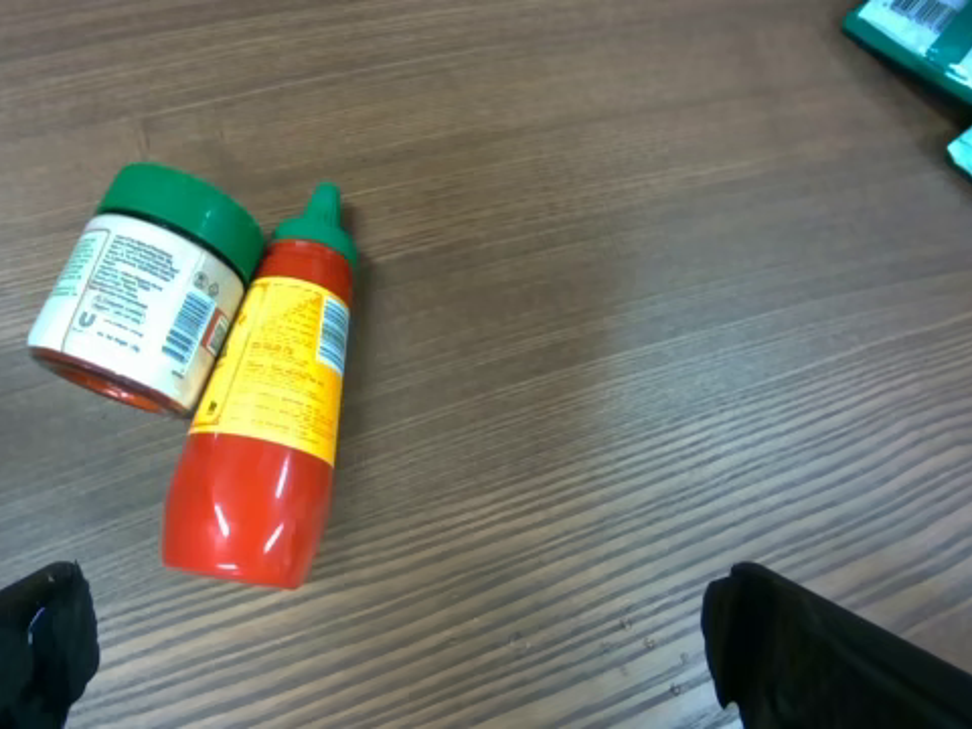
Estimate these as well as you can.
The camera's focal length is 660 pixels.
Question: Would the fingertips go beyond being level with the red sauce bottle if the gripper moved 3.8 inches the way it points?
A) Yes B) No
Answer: B) No

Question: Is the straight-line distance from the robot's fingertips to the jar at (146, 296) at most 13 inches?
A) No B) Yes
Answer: B) Yes

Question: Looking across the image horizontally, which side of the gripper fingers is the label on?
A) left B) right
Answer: A) left

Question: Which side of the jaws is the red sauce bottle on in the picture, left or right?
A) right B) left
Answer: B) left

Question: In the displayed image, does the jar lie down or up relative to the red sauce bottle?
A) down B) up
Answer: B) up

